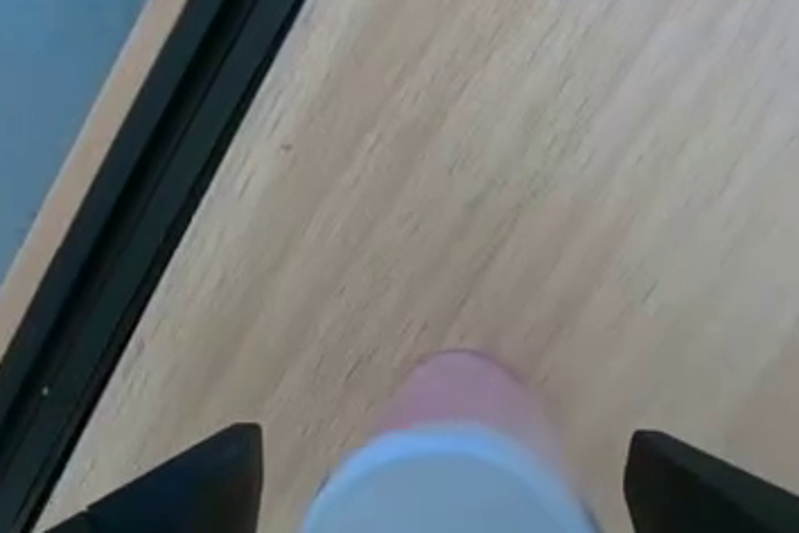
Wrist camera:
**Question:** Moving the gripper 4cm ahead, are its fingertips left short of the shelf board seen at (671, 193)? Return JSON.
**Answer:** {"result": false}

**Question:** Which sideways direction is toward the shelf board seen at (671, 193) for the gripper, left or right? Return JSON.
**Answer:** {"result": "right"}

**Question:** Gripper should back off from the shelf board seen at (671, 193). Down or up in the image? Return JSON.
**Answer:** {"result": "down"}

